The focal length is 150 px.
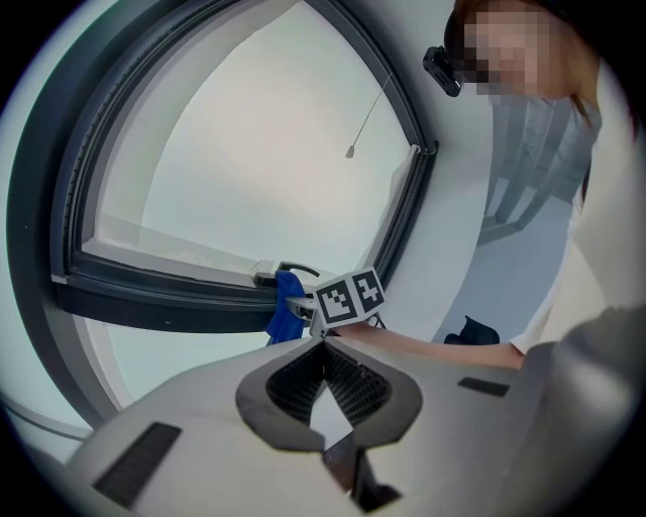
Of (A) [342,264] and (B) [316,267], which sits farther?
(A) [342,264]

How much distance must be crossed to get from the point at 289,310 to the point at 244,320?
0.094 metres

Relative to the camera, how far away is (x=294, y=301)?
29.0cm

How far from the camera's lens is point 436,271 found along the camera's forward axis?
48.3 cm

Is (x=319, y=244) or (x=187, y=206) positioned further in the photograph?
(x=319, y=244)

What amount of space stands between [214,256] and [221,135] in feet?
0.740

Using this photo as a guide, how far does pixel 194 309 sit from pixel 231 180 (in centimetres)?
23.4

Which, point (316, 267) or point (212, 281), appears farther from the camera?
point (316, 267)

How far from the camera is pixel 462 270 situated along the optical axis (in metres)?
0.421

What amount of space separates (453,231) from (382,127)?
0.455 metres

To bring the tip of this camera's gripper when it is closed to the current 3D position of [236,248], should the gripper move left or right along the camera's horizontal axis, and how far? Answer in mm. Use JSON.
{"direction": "left", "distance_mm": 184}

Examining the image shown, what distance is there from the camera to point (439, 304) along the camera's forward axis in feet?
1.478

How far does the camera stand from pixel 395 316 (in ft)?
1.789

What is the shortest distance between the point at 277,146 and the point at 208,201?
0.169 meters

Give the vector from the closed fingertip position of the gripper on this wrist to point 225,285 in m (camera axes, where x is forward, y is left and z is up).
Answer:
(0.136, 0.182, 0.007)

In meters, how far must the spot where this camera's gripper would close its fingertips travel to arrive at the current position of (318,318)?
0.124

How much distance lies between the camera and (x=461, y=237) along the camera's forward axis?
441 mm

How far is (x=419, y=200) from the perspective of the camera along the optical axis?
56.5cm

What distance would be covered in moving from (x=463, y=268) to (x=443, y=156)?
0.532 meters

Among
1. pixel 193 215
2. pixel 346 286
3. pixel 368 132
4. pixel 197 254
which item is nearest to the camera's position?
pixel 346 286

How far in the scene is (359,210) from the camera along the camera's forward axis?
0.479 m

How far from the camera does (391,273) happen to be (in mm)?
591

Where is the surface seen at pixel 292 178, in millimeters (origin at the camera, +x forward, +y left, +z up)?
(306, 65, 177)

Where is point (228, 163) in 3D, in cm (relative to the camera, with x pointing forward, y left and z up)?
(22.0, 16.7, 17.2)

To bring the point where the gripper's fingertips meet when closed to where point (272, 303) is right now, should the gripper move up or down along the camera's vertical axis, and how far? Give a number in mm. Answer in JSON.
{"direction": "down", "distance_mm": 40}

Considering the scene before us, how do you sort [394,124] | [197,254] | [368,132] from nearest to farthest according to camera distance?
[197,254] < [368,132] < [394,124]

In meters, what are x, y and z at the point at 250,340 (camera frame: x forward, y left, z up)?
(0.370, 0.197, -0.225)
